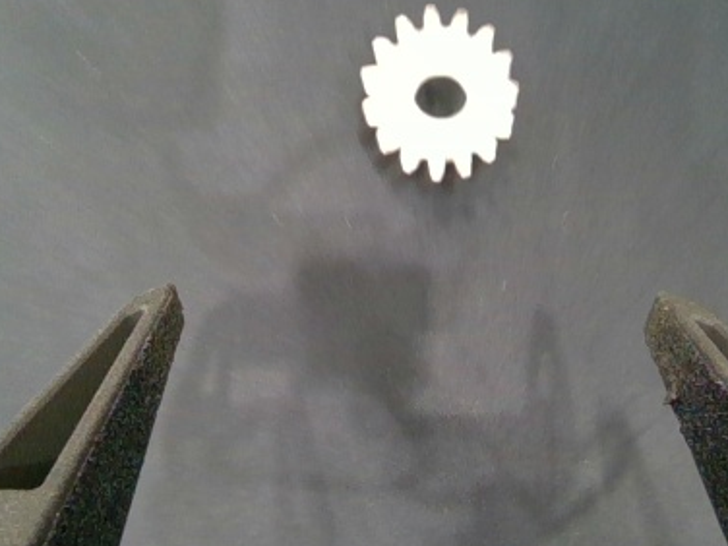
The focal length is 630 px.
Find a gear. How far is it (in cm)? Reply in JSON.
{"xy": [436, 72], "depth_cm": 17.2}
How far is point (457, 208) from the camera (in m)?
0.193
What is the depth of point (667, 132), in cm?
19.7
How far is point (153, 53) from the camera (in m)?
0.182
